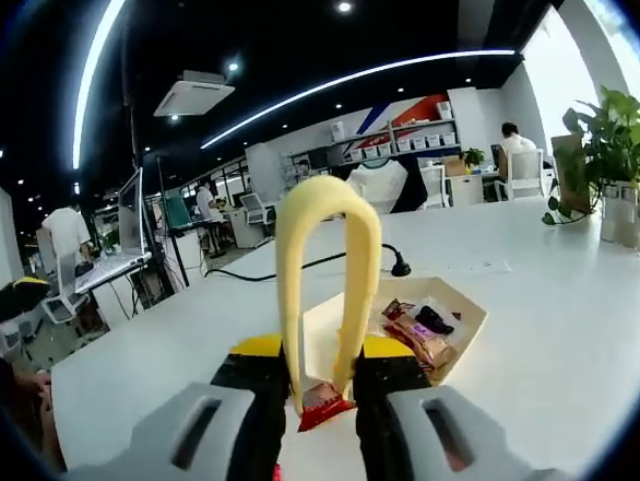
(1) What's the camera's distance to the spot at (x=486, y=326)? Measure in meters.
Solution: It's 0.205m away.
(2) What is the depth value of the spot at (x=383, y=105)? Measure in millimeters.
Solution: It's about 4444mm away.
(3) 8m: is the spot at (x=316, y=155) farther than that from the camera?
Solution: No.
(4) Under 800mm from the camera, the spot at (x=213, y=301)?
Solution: Yes.
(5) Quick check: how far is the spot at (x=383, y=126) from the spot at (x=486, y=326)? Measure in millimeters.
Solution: About 5292mm, straight-line.
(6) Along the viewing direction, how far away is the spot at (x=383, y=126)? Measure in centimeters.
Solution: Maybe 459.9cm.
